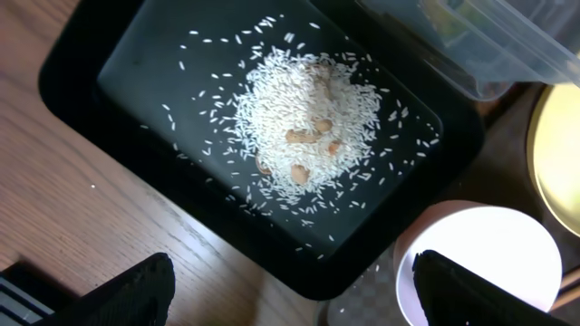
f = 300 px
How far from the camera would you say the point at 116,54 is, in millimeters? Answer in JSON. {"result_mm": 231}
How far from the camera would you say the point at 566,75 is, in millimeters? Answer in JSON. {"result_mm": 140}
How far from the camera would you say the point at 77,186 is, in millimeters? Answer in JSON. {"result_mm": 259}
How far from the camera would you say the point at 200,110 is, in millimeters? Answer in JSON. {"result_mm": 239}
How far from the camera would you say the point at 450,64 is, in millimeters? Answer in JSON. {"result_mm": 221}
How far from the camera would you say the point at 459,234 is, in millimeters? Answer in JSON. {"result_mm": 248}
